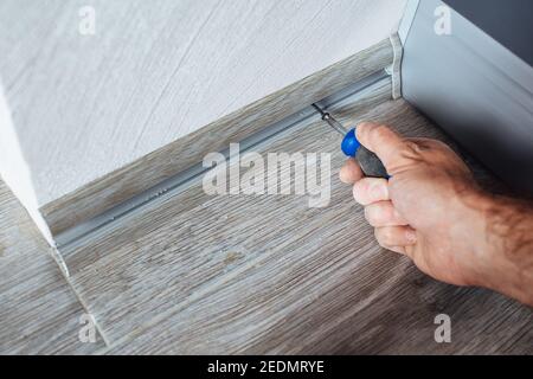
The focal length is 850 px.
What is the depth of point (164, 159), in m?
0.86
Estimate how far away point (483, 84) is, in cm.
87.9
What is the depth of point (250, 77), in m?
0.86
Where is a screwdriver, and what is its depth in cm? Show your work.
Position in the image: (355, 148)
Edges: (315, 104), (385, 178)
Size in pixels = sqrt((385 - 315)**2 + (178 - 104)**2) = 102 px
Actual size ~ 10.0 cm
Distance = focal length * actual size / size in pixels = 850 * 10.0 / 102 = 83.3 cm
